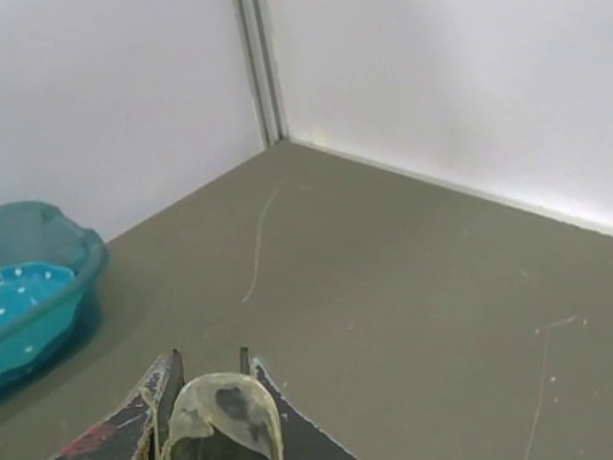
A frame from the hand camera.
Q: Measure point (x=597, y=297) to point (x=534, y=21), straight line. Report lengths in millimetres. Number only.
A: 263
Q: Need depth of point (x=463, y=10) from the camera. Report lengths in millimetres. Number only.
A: 677
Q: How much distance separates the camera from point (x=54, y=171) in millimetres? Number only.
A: 752
